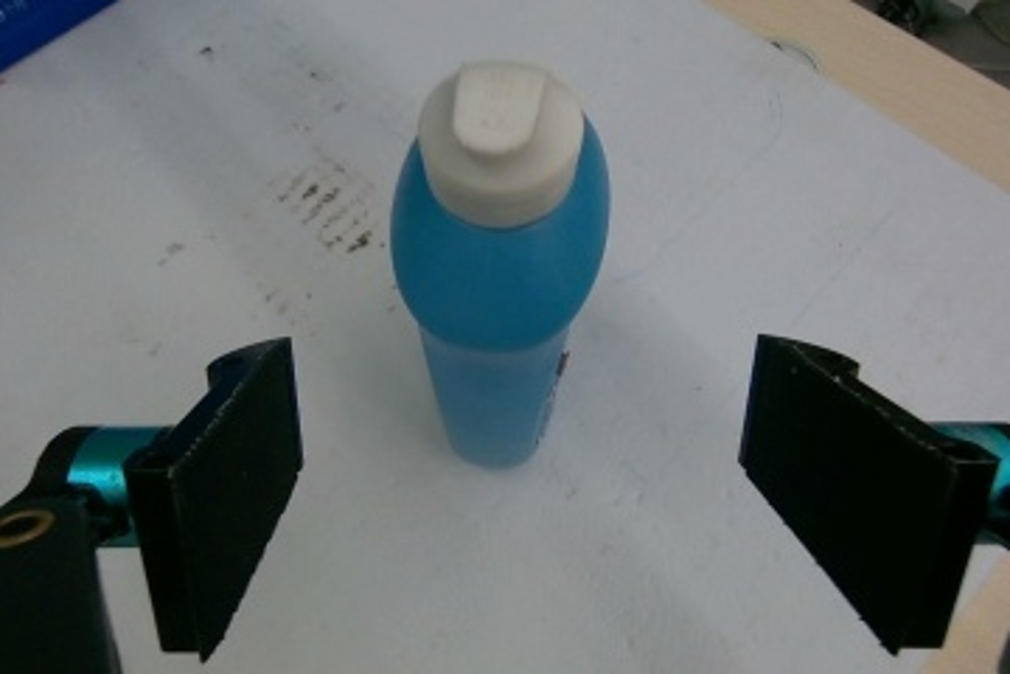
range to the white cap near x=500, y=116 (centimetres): 11.5
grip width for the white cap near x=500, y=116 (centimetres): 3.1
